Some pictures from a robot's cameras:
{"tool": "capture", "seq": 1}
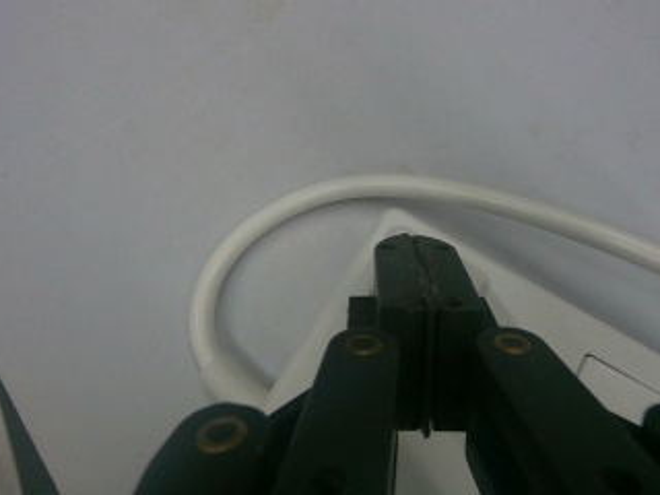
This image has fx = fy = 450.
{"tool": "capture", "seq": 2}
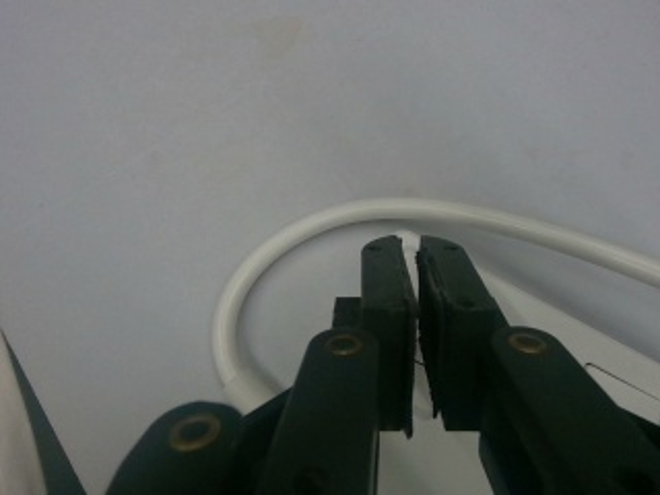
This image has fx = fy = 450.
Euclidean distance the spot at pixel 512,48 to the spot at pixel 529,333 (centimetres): 14
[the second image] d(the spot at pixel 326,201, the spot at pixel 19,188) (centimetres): 11
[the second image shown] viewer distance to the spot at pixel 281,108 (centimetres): 17
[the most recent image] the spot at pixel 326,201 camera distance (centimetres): 16
